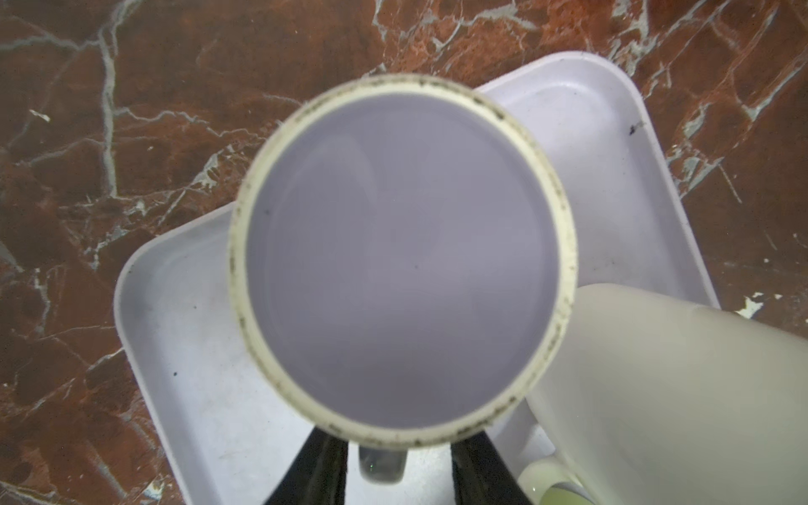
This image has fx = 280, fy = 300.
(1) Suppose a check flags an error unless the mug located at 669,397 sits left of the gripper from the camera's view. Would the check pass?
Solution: no
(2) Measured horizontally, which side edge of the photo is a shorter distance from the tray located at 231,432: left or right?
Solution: left
